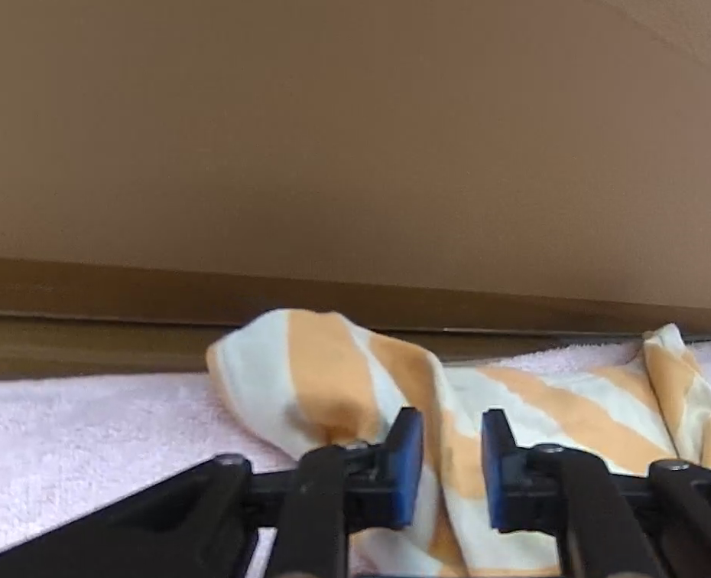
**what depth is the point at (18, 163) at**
16.2 centimeters

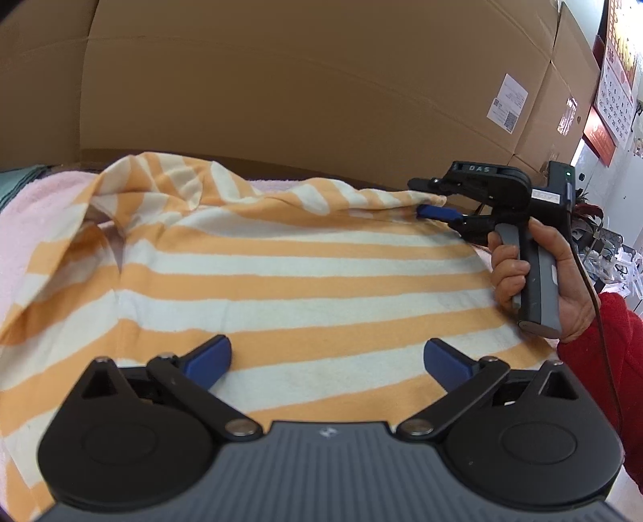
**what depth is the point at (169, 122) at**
28.3 centimeters

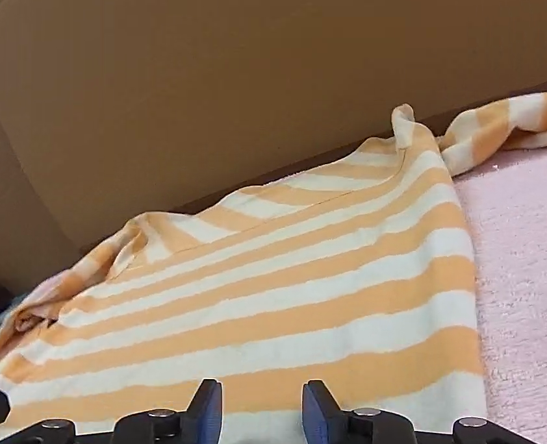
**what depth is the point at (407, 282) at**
20.7 centimeters

